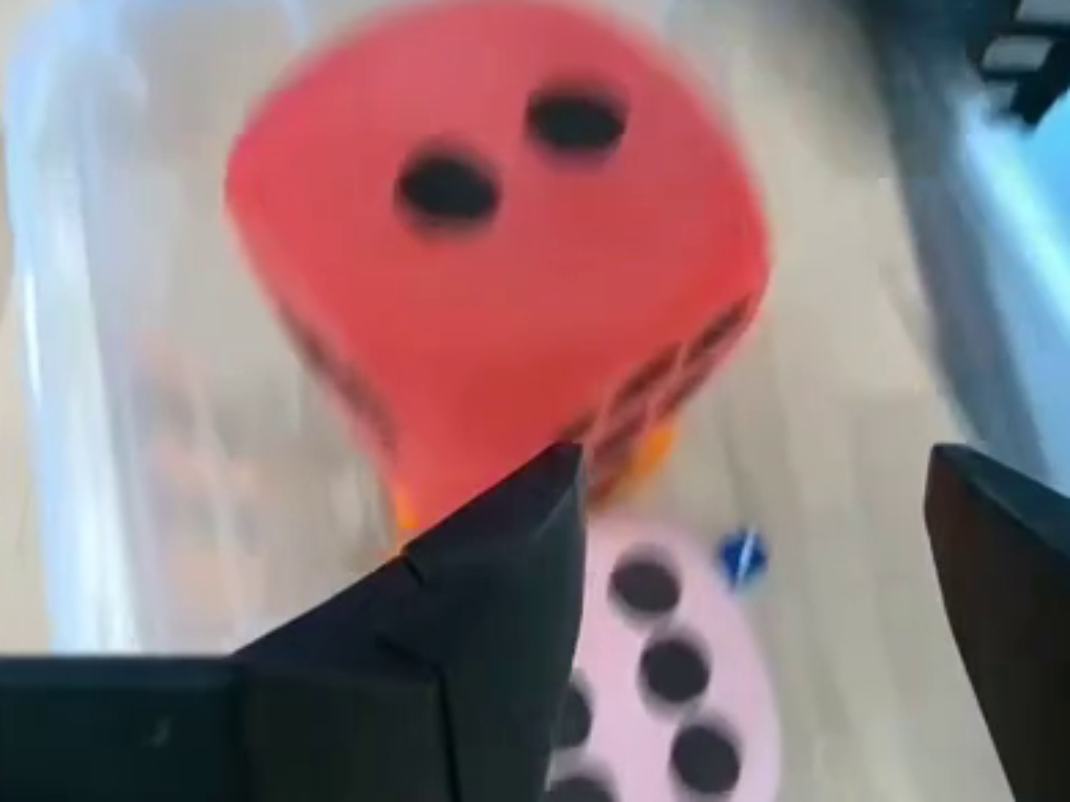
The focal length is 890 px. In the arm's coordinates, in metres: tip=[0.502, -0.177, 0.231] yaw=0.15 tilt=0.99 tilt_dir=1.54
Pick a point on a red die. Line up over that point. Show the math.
Red die: at (491, 201)
Where the gripper would land: (597, 684)
Offset right in the picture ≈ -0.036 m
Offset up in the picture ≈ 0.055 m
Picture right, in the arm's axes = (cos(yaw), sin(yaw)) = (cos(0.15), sin(0.15)) = (0.989, 0.149)
Picture up, in the arm's axes = (-sin(yaw), cos(yaw)) = (-0.149, 0.989)
Move = offset right · picture right + offset up · picture up = -0.036 · (0.989, 0.149) + 0.055 · (-0.149, 0.989) = (-0.044, 0.049) m
Goal = tip + move = (0.502, -0.177) + (-0.044, 0.049) = (0.458, -0.128) m
Distance to move = √((-0.044)² + 0.049²) = 0.066 m
Lined up to begin with (within 0.02 m)? 0.066 ≥ 0.02, so no
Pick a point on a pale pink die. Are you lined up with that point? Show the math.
Pale pink die: at (669, 734)
Where the gripper would land: (597, 684)
Offset right in the picture ≈ 0.017 m
Offset up in the picture ≈ -0.010 m
Picture right, in the arm's axes = (cos(yaw), sin(yaw)) = (cos(0.15), sin(0.15)) = (0.989, 0.149)
Picture up, in the arm's axes = (-sin(yaw), cos(yaw)) = (-0.149, 0.989)
Move = offset right · picture right + offset up · picture up = 0.017 · (0.989, 0.149) + (-0.010) · (-0.149, 0.989) = (0.018, -0.007) m
Goal = tip + move = (0.502, -0.177) + (0.018, -0.007) = (0.520, -0.184) m
Distance to move = √(0.018² + (-0.007)²) = 0.019 m
Lined up (within 0.02 m)? 0.019 < 0.02, so yes
